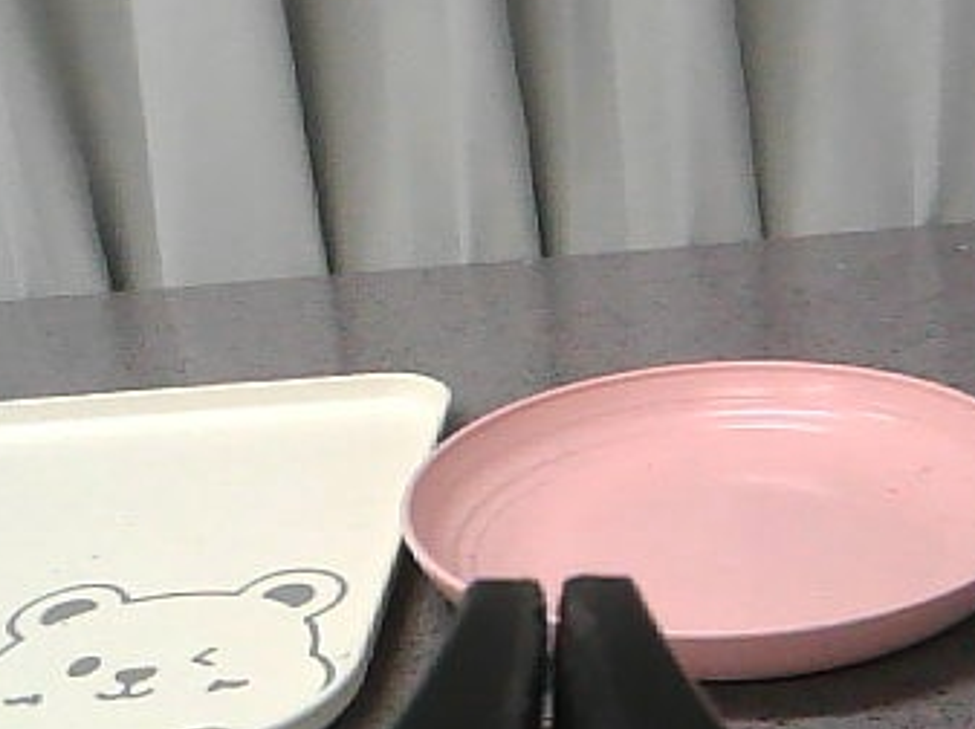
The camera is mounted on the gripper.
Suppose the pink plate seen at x=808, y=516 moved straight down the image without any sideways drift. Would it end up in the left half of the frame?
no

Which side of the pink plate seen at x=808, y=516 do I nudge, left or right, so it ends up farther from the middle of the image?
left

